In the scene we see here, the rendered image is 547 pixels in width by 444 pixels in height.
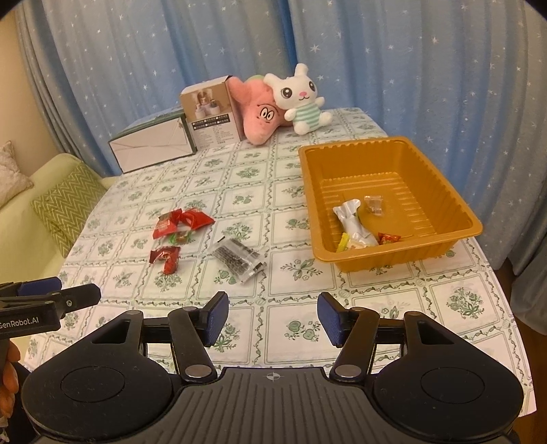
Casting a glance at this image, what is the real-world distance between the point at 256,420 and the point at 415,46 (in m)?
0.941

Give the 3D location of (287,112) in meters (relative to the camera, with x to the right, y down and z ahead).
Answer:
(0.038, -0.311, 0.590)

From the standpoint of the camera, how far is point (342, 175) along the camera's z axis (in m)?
0.455

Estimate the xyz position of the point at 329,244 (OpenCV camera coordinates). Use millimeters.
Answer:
(71, 10, 311)

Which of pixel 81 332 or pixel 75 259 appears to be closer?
pixel 81 332

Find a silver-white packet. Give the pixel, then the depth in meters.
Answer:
(354, 224), 0.333 meters

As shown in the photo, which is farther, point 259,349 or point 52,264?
point 52,264

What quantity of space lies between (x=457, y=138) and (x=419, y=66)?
308 mm

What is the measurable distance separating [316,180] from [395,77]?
1.934ft

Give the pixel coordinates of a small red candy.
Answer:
(389, 238)

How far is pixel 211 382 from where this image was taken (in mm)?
53

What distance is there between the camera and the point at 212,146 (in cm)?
68.4

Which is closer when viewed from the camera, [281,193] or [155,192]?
[281,193]

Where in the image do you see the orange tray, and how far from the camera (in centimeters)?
[441, 186], 30.5 centimeters

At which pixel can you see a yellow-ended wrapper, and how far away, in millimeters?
(343,241), 315 millimeters

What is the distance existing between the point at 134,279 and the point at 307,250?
0.924 ft

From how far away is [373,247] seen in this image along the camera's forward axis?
253 millimetres

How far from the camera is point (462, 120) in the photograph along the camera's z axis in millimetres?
660

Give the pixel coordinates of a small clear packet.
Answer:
(374,204)

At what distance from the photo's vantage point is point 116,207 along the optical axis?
0.566 m

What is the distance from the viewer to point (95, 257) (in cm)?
44.1

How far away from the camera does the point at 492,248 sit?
90.6 cm
